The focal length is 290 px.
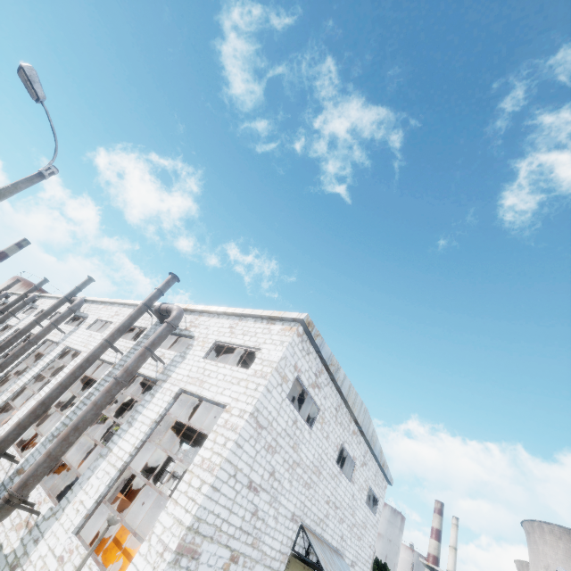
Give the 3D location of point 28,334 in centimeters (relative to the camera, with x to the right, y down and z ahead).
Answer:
(-2266, 430, 2522)

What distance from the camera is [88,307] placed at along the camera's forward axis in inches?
950

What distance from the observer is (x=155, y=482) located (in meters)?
30.0

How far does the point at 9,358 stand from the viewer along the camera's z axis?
19.3 meters

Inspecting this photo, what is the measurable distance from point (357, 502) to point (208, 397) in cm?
1306

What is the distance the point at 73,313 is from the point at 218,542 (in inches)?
917

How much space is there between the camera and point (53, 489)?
1517 cm

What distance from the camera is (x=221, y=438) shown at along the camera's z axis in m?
9.32

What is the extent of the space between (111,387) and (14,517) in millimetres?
5079

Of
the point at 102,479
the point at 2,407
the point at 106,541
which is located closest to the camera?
the point at 102,479

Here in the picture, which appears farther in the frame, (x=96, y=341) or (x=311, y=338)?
(x=96, y=341)

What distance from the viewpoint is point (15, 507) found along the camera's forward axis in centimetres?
948

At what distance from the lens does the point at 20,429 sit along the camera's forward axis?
1259 centimetres

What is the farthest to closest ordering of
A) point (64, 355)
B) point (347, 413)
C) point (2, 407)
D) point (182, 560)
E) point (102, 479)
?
1. point (64, 355)
2. point (2, 407)
3. point (347, 413)
4. point (102, 479)
5. point (182, 560)

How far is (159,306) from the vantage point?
616 inches

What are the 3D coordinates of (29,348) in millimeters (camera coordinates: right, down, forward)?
(-18032, 4437, 20141)

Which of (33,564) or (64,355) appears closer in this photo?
(33,564)

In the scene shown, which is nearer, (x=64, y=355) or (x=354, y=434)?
(x=354, y=434)

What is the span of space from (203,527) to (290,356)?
5834 mm

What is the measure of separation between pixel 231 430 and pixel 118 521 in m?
3.75

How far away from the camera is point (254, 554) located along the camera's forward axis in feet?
32.3

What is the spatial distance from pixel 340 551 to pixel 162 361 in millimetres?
13954

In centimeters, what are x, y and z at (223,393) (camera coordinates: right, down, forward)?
(-234, 406, 1077)
